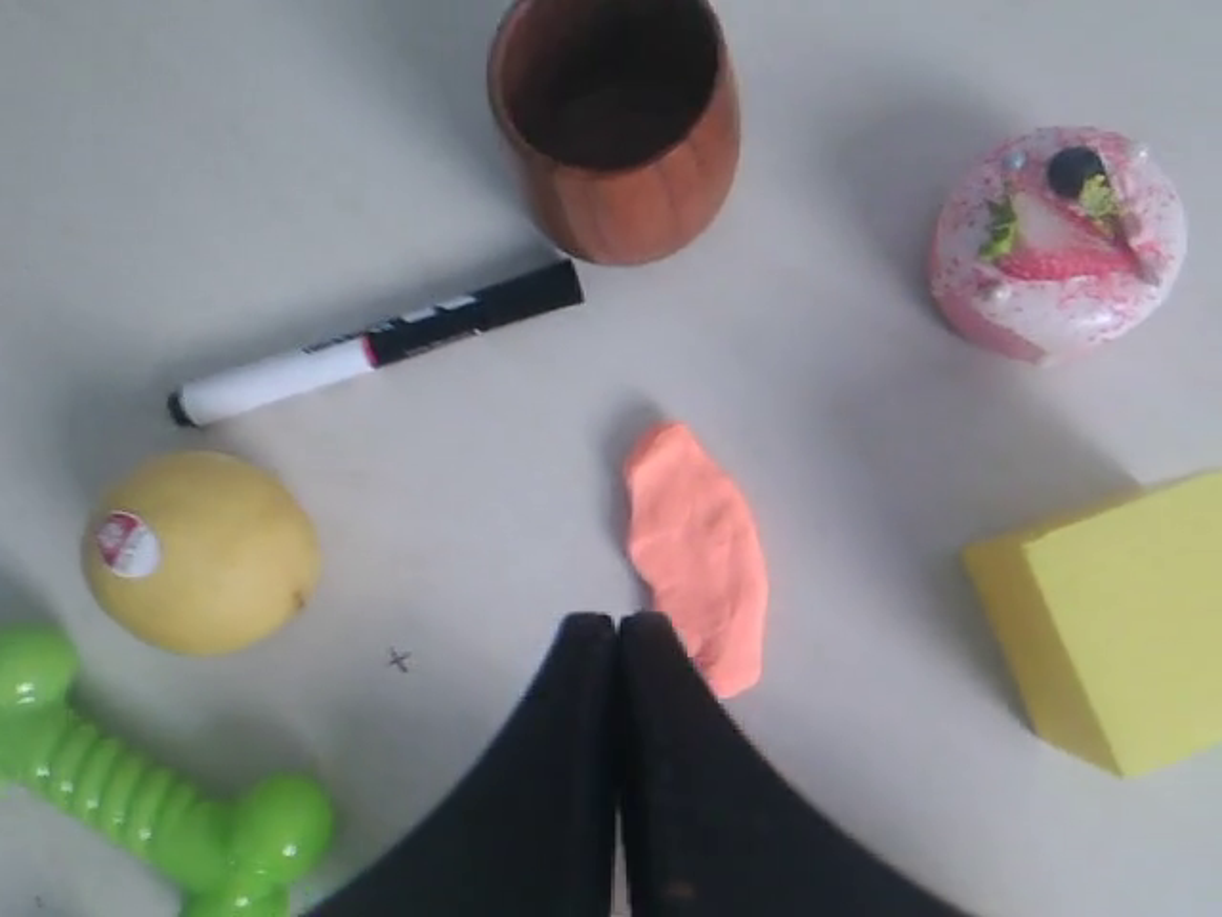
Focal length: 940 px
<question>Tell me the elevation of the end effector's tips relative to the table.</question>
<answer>7 inches</answer>
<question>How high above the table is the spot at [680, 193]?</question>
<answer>2 inches</answer>
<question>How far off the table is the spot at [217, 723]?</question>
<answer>0 inches</answer>
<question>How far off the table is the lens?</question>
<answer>12 inches</answer>
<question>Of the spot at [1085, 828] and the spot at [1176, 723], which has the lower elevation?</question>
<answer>the spot at [1085, 828]</answer>
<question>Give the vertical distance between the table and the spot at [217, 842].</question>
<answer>1 inch</answer>
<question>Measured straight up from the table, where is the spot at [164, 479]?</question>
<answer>2 inches</answer>
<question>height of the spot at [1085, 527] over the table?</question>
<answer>2 inches</answer>
